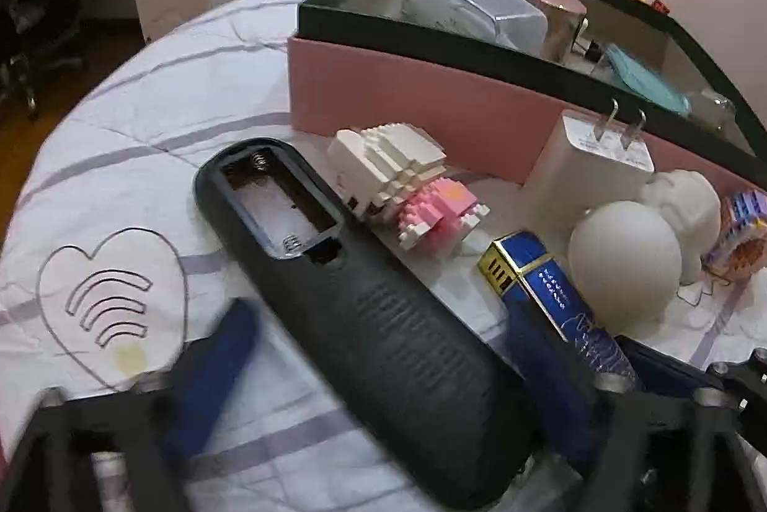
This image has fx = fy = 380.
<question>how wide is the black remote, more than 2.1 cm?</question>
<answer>yes</answer>
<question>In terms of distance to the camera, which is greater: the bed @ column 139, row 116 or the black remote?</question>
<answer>Given the bed and the black remote, the farther one from the lens is the bed.</answer>
